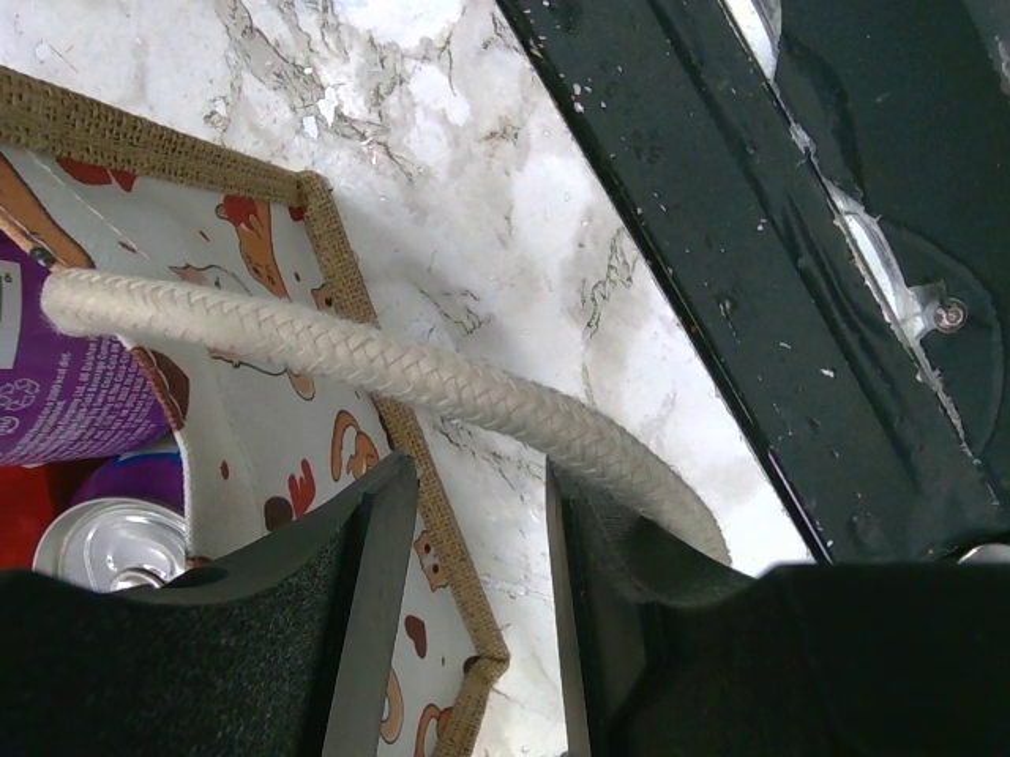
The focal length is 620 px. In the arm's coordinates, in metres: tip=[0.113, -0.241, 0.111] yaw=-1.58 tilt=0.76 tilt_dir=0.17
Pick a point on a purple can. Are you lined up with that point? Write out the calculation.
Purple can: at (79, 401)
Where the gripper would land, going straight down: (531, 402)
Gap right in the image ≈ -0.083 m
Gap up in the image ≈ 0.017 m
Image right, in the arm's axes = (cos(yaw), sin(yaw)) = (cos(-1.58), sin(-1.58)) = (-0.009, -1.000)
Image up, in the arm's axes = (-sin(yaw), cos(yaw)) = (1.000, -0.009)
Move = gap right × image right + gap up × image up = -0.083 × (-0.009, -1.000) + 0.017 × (1.000, -0.009) = (0.018, 0.083) m
New position = tip + move = (0.113, -0.241) + (0.018, 0.083) = (0.131, -0.158) m
Length of the move = √(0.018² + 0.083²) = 0.085 m
Lined up (within 0.02 m)? 0.085 ≥ 0.02, so no
